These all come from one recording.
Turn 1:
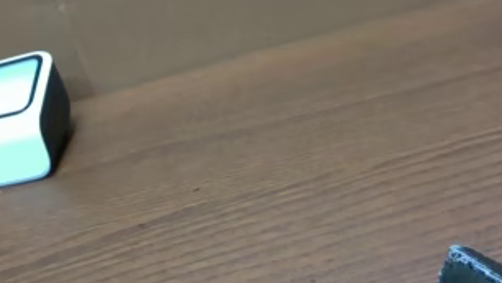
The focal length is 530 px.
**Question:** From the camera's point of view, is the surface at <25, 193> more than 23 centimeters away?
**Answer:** Yes.

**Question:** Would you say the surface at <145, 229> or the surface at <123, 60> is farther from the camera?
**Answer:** The surface at <123, 60>.

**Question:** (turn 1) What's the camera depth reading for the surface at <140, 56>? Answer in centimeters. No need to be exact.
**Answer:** 62 centimeters.

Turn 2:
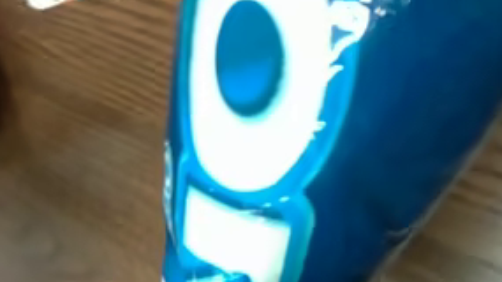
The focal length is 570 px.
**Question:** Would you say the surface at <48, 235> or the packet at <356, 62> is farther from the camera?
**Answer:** The surface at <48, 235>.

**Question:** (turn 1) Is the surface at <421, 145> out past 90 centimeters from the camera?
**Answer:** No.

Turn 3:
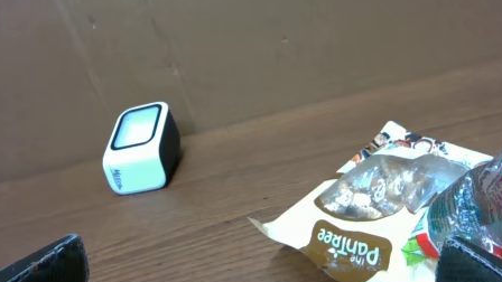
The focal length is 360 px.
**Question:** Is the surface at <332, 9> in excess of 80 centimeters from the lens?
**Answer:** No.

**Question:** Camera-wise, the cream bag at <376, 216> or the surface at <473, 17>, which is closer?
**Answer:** The cream bag at <376, 216>.

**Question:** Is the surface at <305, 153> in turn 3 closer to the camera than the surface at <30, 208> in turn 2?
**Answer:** No.

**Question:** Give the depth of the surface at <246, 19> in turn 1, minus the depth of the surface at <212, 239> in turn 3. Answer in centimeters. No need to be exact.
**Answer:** 21 centimeters.

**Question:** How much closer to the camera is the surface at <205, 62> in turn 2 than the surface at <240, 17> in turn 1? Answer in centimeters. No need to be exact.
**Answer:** 54 centimeters.

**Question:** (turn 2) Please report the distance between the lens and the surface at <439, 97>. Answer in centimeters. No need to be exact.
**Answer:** 6 centimeters.

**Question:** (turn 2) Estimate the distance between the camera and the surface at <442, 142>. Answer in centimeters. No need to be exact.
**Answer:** 6 centimeters.

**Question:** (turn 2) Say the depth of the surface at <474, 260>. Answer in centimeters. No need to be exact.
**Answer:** 14 centimeters.

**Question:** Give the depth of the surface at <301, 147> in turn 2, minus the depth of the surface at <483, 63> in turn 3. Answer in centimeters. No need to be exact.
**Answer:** -51 centimeters.

